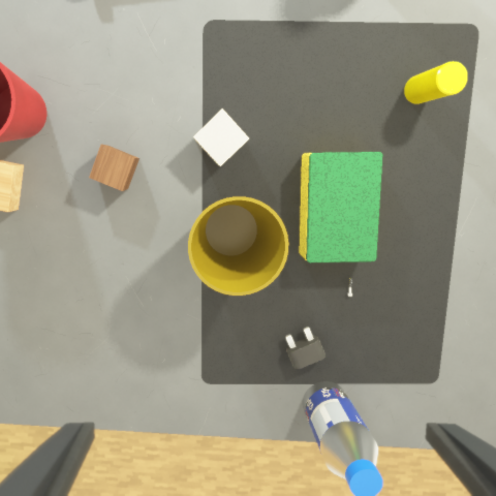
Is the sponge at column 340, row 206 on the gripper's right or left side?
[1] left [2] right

[2] right

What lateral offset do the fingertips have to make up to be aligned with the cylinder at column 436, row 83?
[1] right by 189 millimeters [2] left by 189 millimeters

[1] right by 189 millimeters

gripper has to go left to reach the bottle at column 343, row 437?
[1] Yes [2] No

[2] No

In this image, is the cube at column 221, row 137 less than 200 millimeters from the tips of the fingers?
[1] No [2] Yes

[1] No

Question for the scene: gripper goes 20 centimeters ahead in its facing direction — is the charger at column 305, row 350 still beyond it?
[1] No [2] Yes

[2] Yes

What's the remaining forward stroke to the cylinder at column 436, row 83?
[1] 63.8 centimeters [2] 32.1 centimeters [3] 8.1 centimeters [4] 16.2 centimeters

[2] 32.1 centimeters

